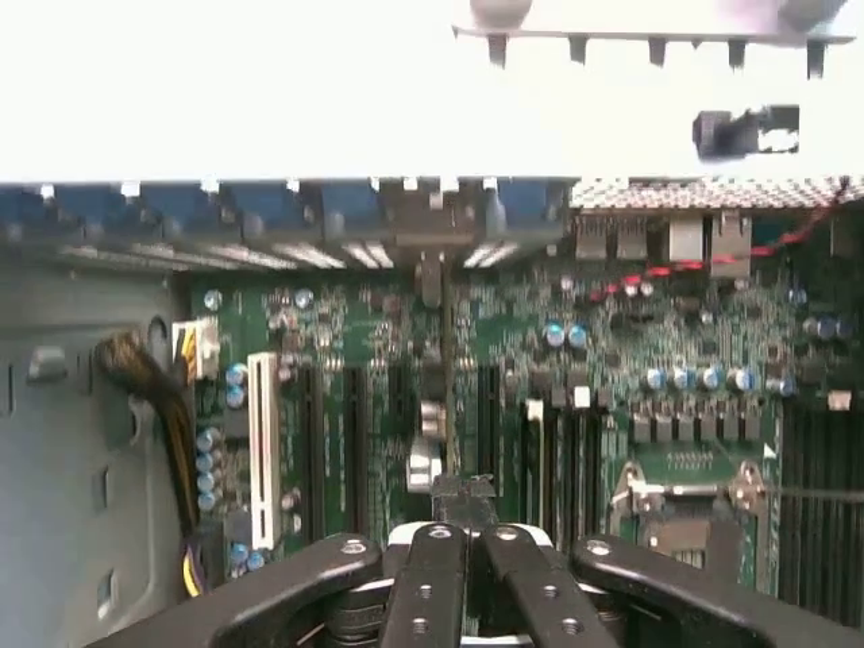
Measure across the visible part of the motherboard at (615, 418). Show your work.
Real size ≈ 30.5 cm
Edge pixels: (196, 418), (847, 418)
Size in the image = 847 - 196 = 651 px
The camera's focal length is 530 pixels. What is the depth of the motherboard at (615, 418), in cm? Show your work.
Distance = focal length × real size / size in the image = 530 × 30.5 / 651 = 24.8 cm
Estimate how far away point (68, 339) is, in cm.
17.0
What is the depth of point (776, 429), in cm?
24.9
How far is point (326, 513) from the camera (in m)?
0.25
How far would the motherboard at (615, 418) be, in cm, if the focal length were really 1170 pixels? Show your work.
Distance = focal length × real size / size in the image = 1170 × 30.5 / 651 = 54.8 cm
